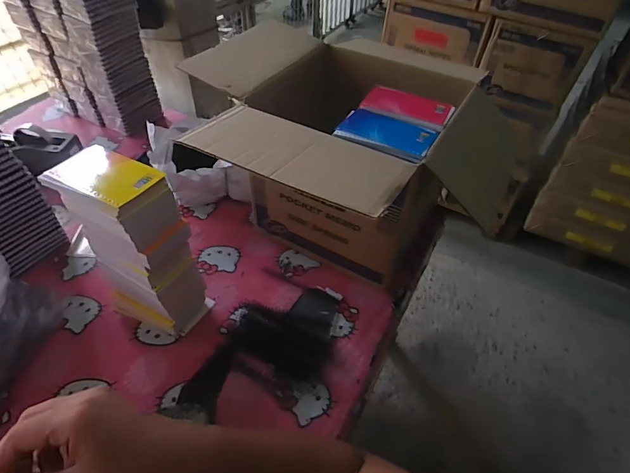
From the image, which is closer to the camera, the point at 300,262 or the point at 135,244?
the point at 135,244

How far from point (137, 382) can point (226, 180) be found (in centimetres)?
44.2

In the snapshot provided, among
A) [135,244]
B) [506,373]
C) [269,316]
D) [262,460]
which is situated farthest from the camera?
[506,373]

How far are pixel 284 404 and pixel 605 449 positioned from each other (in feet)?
4.342

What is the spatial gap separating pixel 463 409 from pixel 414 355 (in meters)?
0.307

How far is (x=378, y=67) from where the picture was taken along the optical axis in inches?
28.73

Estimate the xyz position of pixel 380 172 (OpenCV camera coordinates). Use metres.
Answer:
(0.084, -0.082, 0.496)

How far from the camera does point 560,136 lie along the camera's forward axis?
233.2 cm

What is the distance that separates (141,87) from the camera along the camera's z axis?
1.016 metres

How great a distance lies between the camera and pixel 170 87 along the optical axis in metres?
2.063

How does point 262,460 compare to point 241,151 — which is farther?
point 241,151

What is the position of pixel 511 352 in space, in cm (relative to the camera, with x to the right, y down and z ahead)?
(79.8, 47.2, 157.9)

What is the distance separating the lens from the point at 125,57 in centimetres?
95.5

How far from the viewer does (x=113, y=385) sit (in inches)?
22.93

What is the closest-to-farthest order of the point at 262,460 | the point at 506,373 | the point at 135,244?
the point at 262,460
the point at 135,244
the point at 506,373

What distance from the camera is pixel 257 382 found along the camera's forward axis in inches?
23.89

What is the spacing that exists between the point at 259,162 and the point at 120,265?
0.877ft

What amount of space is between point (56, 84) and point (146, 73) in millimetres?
275

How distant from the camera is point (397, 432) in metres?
1.368

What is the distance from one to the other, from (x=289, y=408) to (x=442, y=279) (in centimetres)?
141.5

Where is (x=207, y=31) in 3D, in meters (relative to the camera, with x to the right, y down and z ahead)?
(-0.570, -1.087, 2.065)

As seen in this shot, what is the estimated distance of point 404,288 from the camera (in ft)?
2.468
